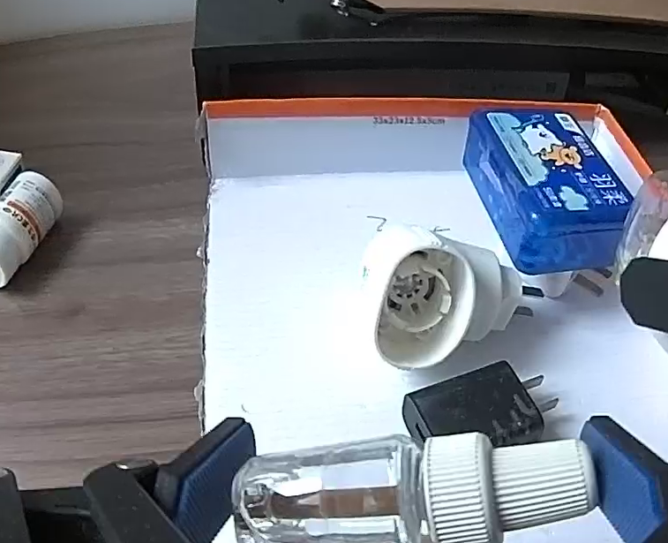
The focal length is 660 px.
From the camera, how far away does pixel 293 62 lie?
34.6 centimetres

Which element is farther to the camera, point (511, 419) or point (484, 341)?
point (484, 341)

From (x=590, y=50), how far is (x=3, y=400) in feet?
1.222

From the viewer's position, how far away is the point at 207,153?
35.8 cm

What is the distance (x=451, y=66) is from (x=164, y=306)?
0.693 feet

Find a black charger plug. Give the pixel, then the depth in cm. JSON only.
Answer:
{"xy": [476, 414], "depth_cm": 24.3}

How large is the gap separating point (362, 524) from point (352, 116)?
27.0 centimetres

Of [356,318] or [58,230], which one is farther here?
[58,230]

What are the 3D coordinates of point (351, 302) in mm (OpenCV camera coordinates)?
(8, 15, 310)

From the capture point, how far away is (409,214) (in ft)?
1.163

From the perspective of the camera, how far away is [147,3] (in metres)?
0.513

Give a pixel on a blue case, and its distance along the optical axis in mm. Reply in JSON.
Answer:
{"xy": [546, 189], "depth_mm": 277}

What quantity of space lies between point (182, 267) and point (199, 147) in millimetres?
102

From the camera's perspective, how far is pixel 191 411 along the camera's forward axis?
0.267 metres

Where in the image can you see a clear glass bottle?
[334, 507]

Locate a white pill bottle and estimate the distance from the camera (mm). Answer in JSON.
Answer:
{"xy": [8, 229], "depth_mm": 301}

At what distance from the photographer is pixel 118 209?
1.163 feet

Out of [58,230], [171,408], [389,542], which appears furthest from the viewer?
[58,230]

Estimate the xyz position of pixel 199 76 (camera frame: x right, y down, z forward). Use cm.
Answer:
(-7.4, -10.5, 34.2)

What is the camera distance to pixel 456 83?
40.8cm

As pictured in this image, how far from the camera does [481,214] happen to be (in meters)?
0.357
